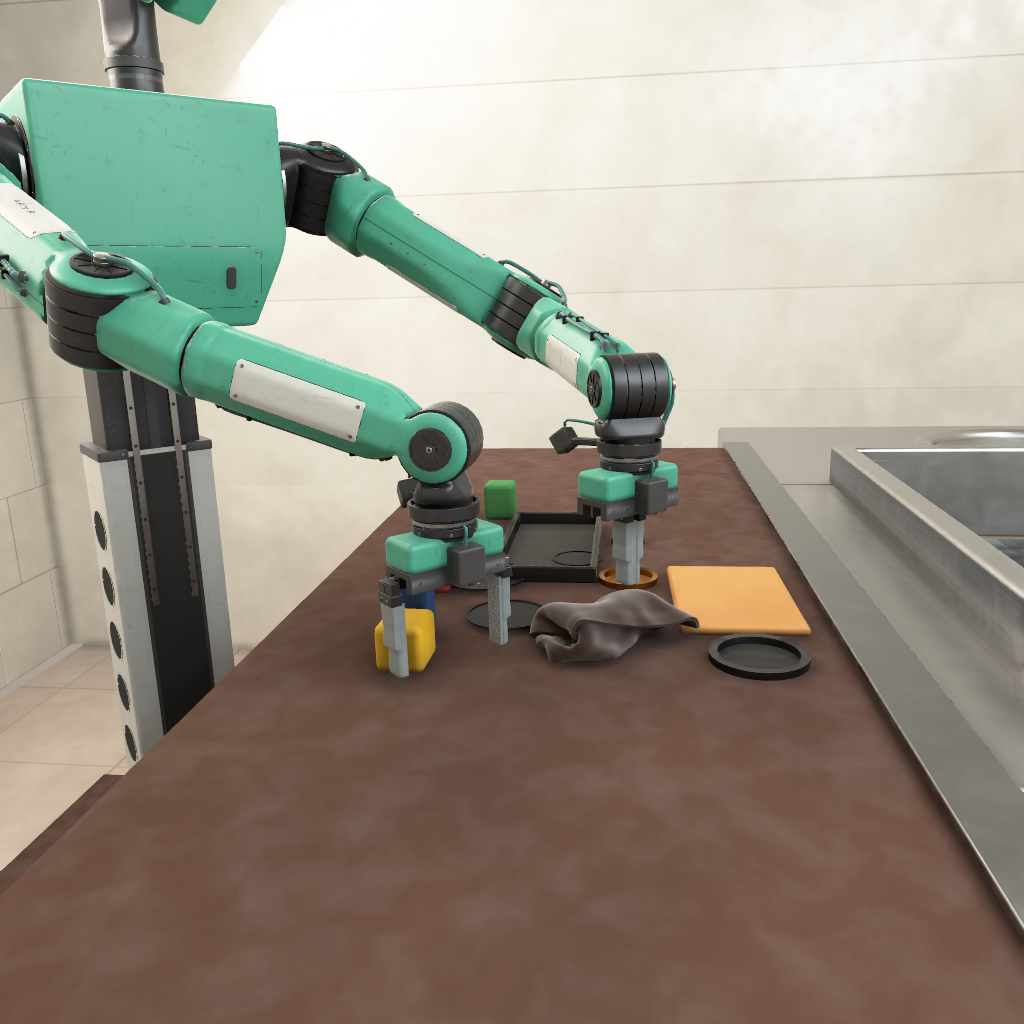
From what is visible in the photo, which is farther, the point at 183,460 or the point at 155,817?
the point at 183,460

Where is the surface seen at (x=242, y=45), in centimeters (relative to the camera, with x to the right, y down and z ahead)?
(-80.6, -139.5, 262.6)

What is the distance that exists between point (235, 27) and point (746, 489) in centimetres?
212.9

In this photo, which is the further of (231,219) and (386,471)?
(386,471)

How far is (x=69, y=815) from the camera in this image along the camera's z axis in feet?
6.982

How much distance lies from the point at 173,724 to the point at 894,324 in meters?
2.223

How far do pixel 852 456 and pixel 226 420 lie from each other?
2.088 m

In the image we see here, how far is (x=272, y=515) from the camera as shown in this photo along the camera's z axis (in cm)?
298.9

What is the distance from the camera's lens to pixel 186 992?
1.582ft

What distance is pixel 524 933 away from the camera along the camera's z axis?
520 millimetres

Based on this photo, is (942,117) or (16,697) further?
(16,697)

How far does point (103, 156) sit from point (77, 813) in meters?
1.659

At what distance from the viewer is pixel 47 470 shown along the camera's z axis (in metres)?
3.052

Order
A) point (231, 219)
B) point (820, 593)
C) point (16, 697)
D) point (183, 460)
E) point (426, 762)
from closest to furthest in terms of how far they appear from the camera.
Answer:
point (426, 762), point (820, 593), point (231, 219), point (183, 460), point (16, 697)

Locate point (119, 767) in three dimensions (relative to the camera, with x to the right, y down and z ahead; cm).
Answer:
(-105.5, 68.7, 236.0)

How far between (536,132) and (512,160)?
0.104 meters

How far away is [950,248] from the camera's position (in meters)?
2.523

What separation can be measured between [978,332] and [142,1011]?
2735mm

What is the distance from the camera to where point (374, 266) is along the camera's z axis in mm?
2739

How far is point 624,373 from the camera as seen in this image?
901mm

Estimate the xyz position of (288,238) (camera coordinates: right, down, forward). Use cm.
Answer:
(-70.0, -85.7, 275.1)

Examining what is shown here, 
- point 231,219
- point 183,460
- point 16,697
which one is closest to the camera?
point 231,219

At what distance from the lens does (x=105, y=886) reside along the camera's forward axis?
1.874ft
